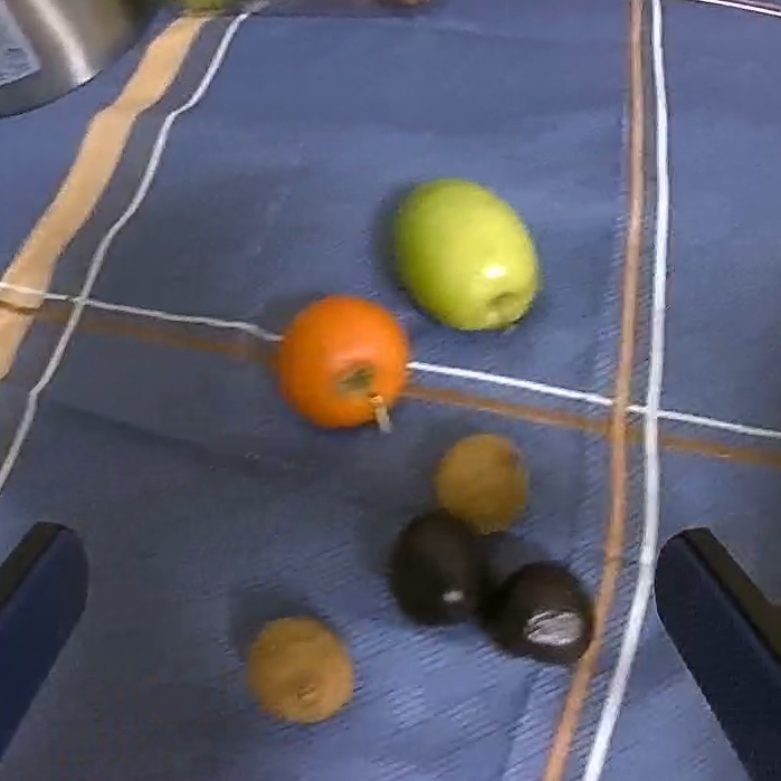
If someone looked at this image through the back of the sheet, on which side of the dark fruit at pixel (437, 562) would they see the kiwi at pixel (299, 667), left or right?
right
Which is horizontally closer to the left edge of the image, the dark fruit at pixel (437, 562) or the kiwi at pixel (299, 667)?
the kiwi
